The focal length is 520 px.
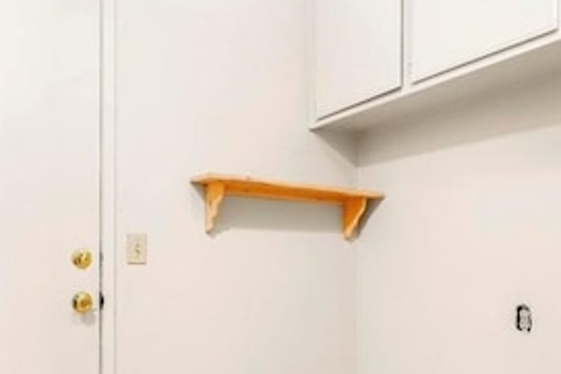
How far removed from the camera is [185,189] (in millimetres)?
1921

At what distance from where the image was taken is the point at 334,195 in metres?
2.16

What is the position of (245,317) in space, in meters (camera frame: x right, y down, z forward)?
(-0.14, 0.53, 2.01)

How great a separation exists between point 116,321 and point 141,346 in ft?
0.42

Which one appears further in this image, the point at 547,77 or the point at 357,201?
the point at 357,201

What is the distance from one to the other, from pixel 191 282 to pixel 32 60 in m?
0.89

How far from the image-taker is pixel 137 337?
1.74m

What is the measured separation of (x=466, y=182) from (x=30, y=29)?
1552mm

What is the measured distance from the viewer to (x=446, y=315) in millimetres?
1944

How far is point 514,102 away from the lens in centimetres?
183

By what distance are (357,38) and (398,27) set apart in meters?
0.22

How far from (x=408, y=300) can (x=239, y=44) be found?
1229 mm

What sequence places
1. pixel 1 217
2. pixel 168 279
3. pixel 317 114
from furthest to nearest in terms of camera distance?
pixel 317 114 → pixel 168 279 → pixel 1 217

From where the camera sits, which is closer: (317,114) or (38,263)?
(38,263)

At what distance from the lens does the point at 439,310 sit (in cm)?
197

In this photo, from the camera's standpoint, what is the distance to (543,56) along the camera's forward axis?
158cm

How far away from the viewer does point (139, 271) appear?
178 centimetres

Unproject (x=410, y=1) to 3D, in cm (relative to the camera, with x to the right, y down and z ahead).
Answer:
(44, -61, 190)

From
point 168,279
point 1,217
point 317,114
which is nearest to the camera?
point 1,217

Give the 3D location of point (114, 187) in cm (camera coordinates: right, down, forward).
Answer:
(-56, 1, 176)

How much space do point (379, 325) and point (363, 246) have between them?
36cm

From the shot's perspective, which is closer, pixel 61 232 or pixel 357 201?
pixel 61 232

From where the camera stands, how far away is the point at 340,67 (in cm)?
217
